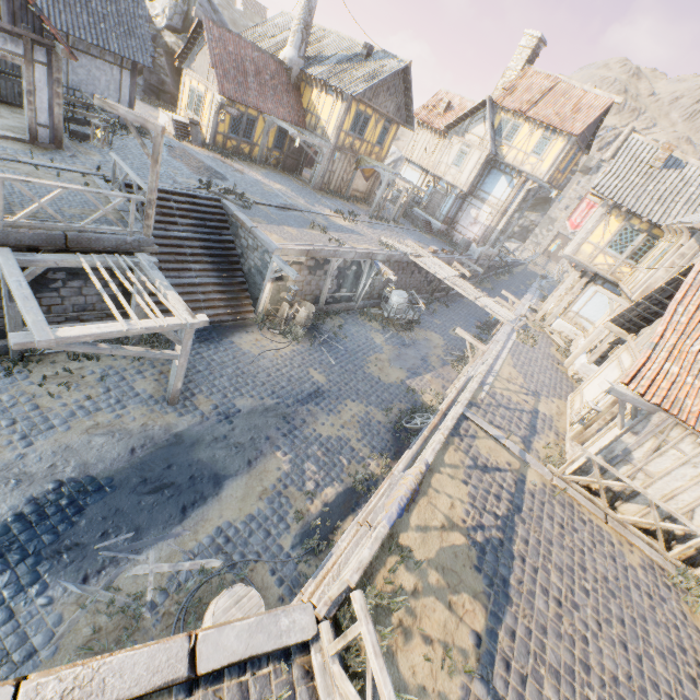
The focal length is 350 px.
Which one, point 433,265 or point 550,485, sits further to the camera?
point 433,265

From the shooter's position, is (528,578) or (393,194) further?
(393,194)

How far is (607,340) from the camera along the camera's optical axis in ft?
49.7

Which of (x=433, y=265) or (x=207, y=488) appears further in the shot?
(x=433, y=265)

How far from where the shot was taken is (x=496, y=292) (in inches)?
1296

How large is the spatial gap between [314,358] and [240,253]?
555 centimetres

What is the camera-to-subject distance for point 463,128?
27703 millimetres

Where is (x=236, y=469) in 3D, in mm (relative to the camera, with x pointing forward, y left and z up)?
(9312, 3012, -3187)

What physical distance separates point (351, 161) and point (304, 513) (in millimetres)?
23667

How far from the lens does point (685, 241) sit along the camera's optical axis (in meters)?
13.0

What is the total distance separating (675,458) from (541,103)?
26.8 meters

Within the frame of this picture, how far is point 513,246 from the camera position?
58.8 metres

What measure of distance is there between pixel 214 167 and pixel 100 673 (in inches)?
795

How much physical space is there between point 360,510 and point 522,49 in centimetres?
3359

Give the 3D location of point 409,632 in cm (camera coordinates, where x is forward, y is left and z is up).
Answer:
(487, -83, -393)

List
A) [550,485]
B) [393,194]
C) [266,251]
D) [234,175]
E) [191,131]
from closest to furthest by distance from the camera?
[550,485]
[266,251]
[234,175]
[191,131]
[393,194]

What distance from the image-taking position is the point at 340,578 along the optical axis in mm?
4762

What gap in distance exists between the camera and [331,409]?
12.7 meters

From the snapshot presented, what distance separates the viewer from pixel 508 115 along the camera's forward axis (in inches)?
1010

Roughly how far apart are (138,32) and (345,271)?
45.1ft

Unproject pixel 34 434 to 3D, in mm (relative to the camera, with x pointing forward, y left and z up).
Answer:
(7926, 7146, -1920)

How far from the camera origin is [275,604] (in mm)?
7324

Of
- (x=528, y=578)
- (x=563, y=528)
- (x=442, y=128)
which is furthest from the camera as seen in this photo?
(x=442, y=128)
